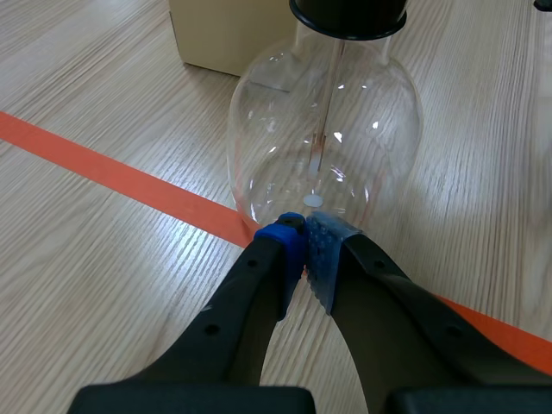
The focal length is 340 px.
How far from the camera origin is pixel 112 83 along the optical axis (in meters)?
0.26

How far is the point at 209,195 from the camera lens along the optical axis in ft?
0.69

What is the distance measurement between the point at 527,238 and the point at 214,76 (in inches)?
9.54

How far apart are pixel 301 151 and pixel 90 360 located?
13.9cm

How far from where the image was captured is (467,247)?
0.635 feet

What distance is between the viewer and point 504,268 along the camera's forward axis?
187 mm

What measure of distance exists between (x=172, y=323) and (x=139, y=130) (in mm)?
138

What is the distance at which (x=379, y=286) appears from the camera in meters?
0.08

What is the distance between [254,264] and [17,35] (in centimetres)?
33.7

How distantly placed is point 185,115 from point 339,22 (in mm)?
164

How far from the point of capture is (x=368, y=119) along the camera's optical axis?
135 mm

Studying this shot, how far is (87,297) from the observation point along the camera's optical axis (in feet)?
0.57

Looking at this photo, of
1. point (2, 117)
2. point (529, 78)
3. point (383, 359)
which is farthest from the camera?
point (529, 78)

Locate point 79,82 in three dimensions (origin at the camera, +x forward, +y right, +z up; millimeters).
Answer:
(260, -154, 102)

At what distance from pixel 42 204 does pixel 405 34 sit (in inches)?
12.47

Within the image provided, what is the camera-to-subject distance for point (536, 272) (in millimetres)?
186

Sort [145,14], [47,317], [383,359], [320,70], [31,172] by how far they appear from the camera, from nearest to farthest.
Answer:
[383,359] < [320,70] < [47,317] < [31,172] < [145,14]

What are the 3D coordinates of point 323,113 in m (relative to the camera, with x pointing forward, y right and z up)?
(0.131, 0.017, 0.039)

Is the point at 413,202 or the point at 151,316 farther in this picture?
the point at 413,202

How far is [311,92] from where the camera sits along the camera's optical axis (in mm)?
128

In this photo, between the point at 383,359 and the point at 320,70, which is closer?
the point at 383,359

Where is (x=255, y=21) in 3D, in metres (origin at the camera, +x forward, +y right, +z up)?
(0.226, -0.015, 0.129)
